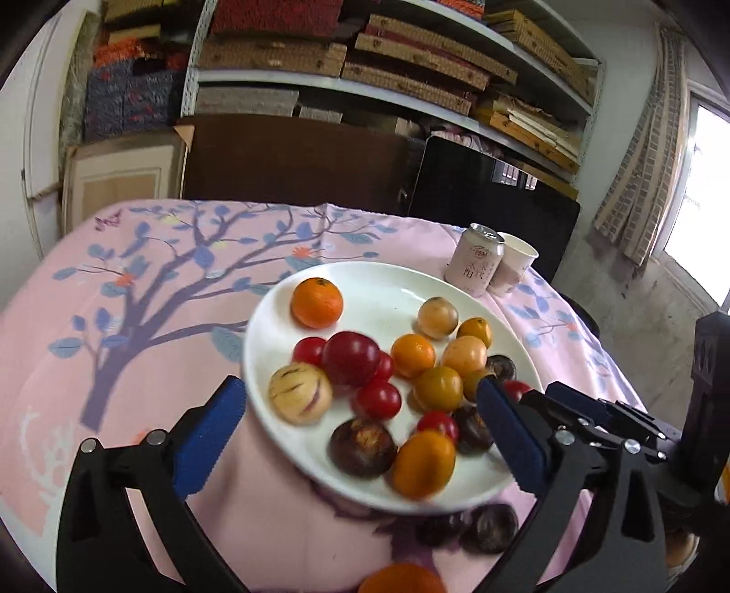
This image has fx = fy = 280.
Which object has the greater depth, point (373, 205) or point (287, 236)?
It's point (373, 205).
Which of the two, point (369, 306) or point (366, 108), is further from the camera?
Point (366, 108) is further away.
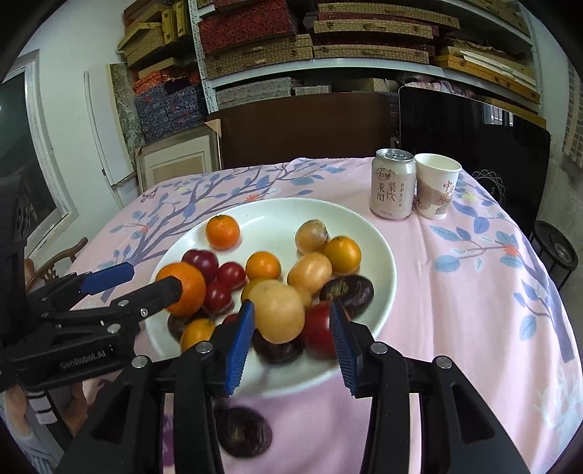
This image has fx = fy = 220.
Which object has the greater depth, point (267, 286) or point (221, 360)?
It's point (267, 286).
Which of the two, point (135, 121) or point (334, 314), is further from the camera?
Point (135, 121) is further away.
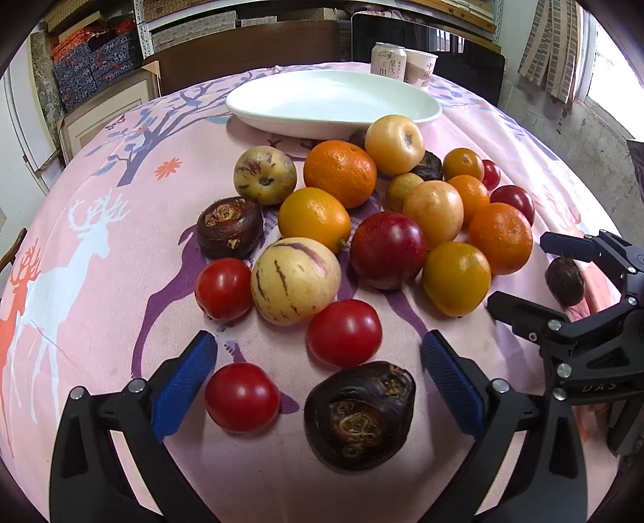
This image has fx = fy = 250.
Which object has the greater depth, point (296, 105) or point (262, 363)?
It's point (296, 105).
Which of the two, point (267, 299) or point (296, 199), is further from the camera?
Point (296, 199) is further away.
